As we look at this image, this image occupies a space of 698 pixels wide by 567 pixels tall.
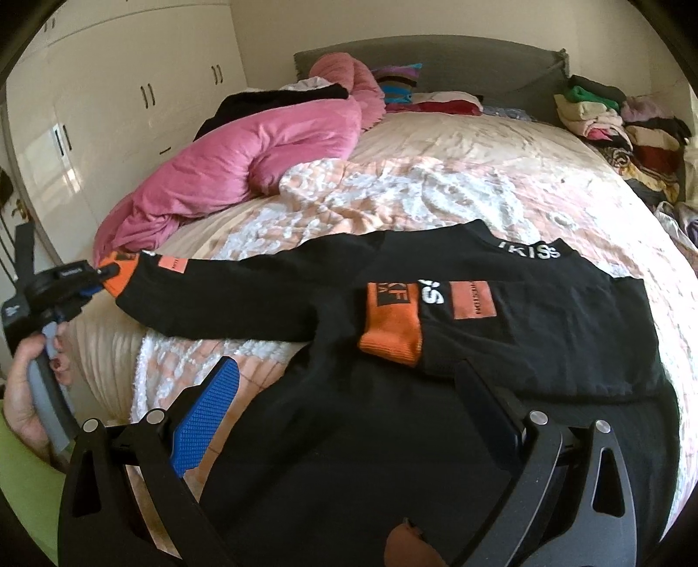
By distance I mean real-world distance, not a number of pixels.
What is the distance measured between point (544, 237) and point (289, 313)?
1.209ft

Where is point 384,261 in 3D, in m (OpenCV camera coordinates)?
(0.041, -0.027, 0.291)

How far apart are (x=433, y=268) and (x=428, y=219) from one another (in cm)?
13.1

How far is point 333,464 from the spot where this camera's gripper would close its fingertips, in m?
0.085

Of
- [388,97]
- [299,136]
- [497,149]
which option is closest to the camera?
[299,136]

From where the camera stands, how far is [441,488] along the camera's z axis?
0.128 metres

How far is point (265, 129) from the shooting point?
1.770ft

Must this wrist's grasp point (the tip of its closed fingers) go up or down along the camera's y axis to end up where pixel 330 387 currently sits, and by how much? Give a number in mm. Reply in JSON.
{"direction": "down", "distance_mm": 40}

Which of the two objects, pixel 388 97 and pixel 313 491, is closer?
pixel 313 491

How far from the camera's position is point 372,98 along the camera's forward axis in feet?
3.985

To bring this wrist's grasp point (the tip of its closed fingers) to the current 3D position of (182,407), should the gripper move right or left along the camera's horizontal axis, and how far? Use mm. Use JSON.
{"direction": "left", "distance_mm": 55}

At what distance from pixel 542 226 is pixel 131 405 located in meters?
0.606

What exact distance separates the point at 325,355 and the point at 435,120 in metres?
1.333

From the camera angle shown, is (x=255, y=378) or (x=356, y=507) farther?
(x=255, y=378)

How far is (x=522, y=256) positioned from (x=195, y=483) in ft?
1.359

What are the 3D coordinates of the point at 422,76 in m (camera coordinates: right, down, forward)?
(0.506, -1.410, 1.345)

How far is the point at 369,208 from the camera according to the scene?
411 mm

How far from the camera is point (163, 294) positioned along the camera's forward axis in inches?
10.86

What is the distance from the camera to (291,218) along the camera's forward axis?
1.410 ft

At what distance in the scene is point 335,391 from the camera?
0.191 m

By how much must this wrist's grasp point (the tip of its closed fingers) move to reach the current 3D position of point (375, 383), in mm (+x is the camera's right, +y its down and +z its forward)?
(20, 36, 63)

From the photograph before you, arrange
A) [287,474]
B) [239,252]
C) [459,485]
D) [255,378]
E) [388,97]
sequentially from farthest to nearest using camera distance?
[388,97] > [239,252] > [255,378] > [287,474] > [459,485]

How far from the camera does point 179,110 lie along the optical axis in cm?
156.9

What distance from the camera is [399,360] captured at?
0.198 m

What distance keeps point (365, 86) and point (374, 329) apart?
1694 mm

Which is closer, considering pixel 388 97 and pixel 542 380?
pixel 542 380

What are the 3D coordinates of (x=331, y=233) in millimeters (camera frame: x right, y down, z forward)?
(-21, -73, 361)
